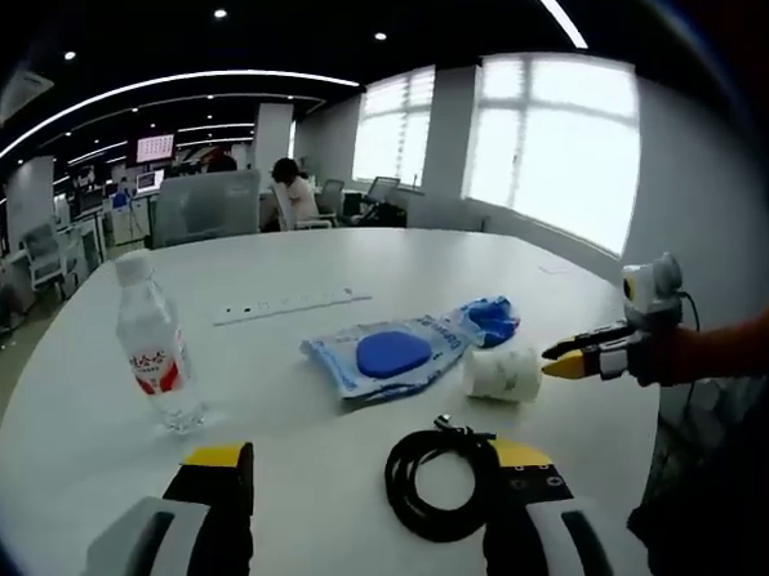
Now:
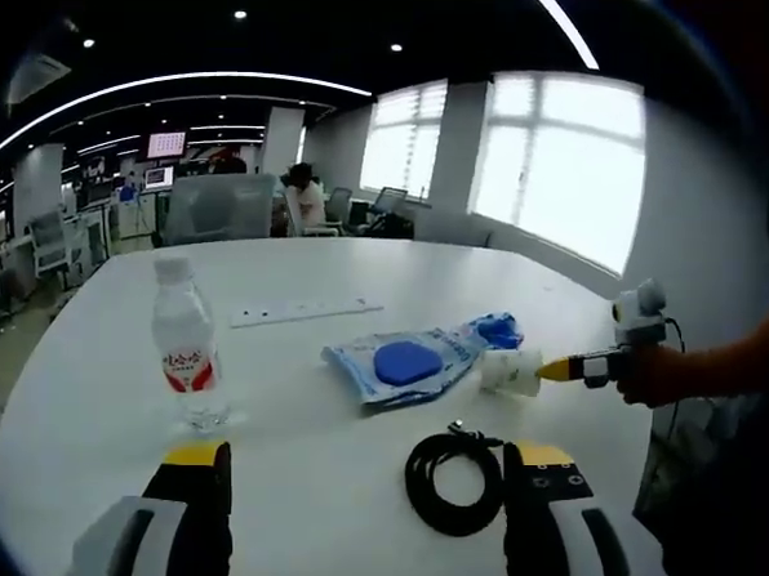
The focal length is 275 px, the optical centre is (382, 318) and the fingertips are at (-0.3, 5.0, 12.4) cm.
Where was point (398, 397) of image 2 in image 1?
[379, 391]
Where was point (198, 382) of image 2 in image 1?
[165, 382]
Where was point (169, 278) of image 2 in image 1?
[129, 280]
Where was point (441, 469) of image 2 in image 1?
[424, 470]
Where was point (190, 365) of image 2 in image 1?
[155, 366]
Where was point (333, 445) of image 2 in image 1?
[310, 444]
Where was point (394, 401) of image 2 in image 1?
[375, 395]
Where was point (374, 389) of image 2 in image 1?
[355, 383]
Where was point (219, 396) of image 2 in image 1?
[189, 396]
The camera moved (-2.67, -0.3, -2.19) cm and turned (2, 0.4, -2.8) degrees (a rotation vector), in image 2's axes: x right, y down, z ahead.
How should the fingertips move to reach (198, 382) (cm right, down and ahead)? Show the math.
In image 1: (165, 382)
Lens distortion: too large to triangulate
Depth by eye: about 19.7 cm
Right of the camera: about -16.2 cm
Down from the camera: about 5.6 cm
Offset = (right, down, depth) - fingertips = (-16.2, 5.6, 19.7) - (-0.3, 5.0, 12.4) = (-15.9, 0.6, 7.3) cm
Would the fingertips close on that exact spot? no
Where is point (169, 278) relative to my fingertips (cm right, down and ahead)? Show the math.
In image 1: (129, 280)
Lens distortion: too large to triangulate
Depth by eye: about 16.2 cm
Right of the camera: about -16.3 cm
Down from the camera: about -3.0 cm
Offset = (right, down, depth) - fingertips = (-16.3, -3.0, 16.2) - (-0.3, 5.0, 12.4) = (-16.0, -8.0, 3.8) cm
Would the fingertips close on that exact spot? no
